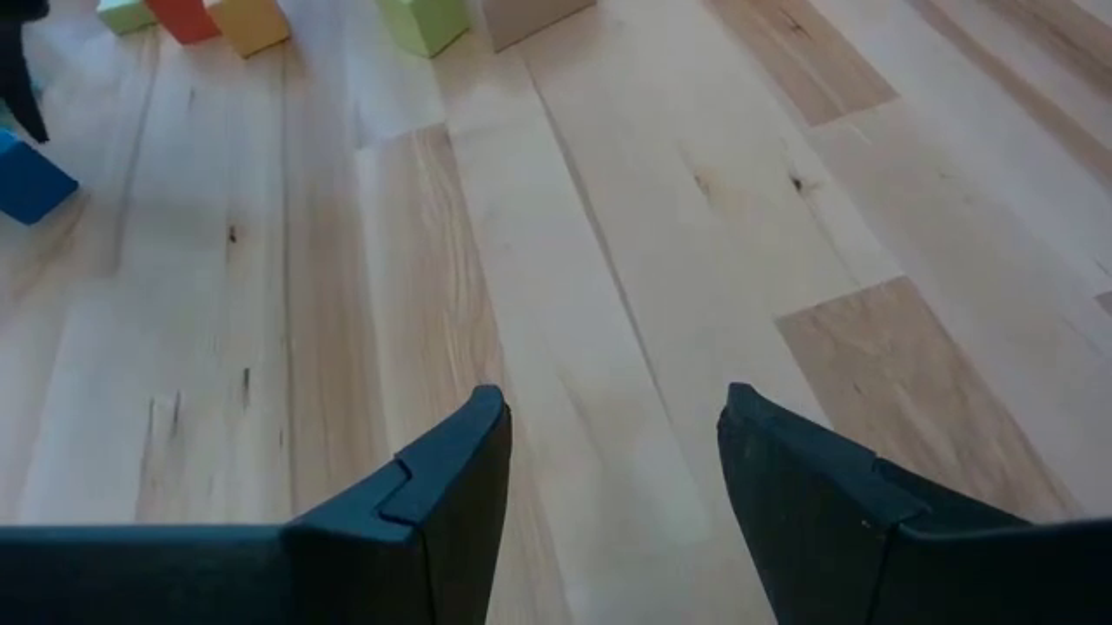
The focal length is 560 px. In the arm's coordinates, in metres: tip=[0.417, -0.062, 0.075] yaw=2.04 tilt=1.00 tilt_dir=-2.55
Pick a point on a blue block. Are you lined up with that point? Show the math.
Blue block: pixel (37, 184)
Going straight down, the gripper lands at: (639, 512)
Gap right in the image: about -0.270 m
Gap up in the image: about 0.160 m
Image right, in the arm's axes = (cos(yaw), sin(yaw)) = (cos(2.04), sin(2.04)) = (-0.452, 0.892)
Image up, in the arm's axes = (-sin(yaw), cos(yaw)) = (-0.892, -0.452)
Move = gap right * image right + gap up * image up = -0.270 * (-0.452, 0.892) + 0.160 * (-0.892, -0.452) = (-0.021, -0.313) m
Target = tip + move = (0.417, -0.062) + (-0.021, -0.313) = (0.396, -0.375) m
Distance to move = sqrt((-0.021)^2 + (-0.313)^2) = 0.314 m
Lined up (within 0.02 m)? 0.314 >= 0.02, so no
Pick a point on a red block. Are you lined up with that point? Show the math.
Red block: pixel (198, 28)
Going straight down, the gripper lands at: (639, 512)
Gap right in the image: about -0.228 m
Gap up in the image: about 0.279 m
Image right, in the arm's axes = (cos(yaw), sin(yaw)) = (cos(2.04), sin(2.04)) = (-0.452, 0.892)
Image up, in the arm's axes = (-sin(yaw), cos(yaw)) = (-0.892, -0.452)
Move = gap right * image right + gap up * image up = -0.228 * (-0.452, 0.892) + 0.279 * (-0.892, -0.452) = (-0.146, -0.329) m
Target = tip + move = (0.417, -0.062) + (-0.146, -0.329) = (0.271, -0.391) m
Distance to move = sqrt((-0.146)^2 + (-0.329)^2) = 0.360 m
Lined up (within 0.02 m)? 0.360 >= 0.02, so no
